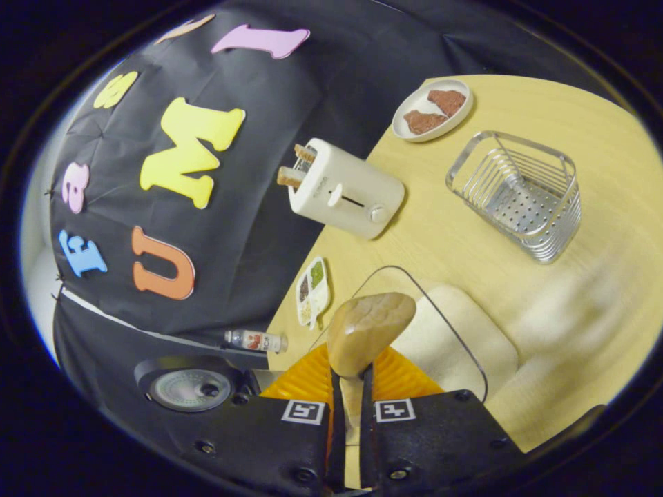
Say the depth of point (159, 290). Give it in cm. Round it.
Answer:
70 cm
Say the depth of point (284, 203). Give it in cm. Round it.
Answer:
69 cm
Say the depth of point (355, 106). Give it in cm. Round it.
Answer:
55 cm
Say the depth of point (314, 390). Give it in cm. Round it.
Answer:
8 cm
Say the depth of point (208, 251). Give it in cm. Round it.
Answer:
70 cm
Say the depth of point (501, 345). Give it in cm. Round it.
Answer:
14 cm
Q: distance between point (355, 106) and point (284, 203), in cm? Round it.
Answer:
42 cm
